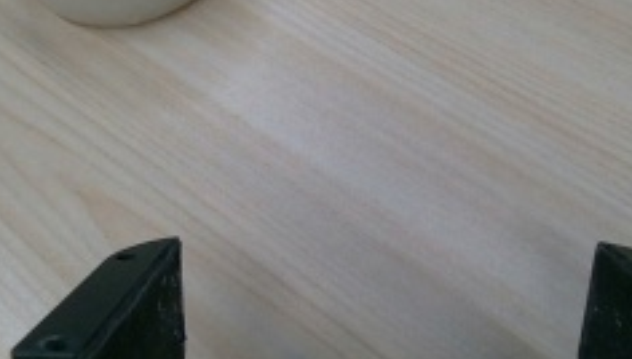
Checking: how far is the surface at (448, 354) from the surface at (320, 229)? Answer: 0.040 m.
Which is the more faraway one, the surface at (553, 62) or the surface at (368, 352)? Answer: The surface at (553, 62).
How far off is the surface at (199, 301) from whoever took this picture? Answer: 0.128 m.
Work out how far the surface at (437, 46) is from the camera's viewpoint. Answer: 0.154 m.
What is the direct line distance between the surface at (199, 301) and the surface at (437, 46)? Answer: 0.088 m.
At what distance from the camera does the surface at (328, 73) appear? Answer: 0.153 m.
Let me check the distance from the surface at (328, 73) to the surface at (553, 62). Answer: 0.057 m.
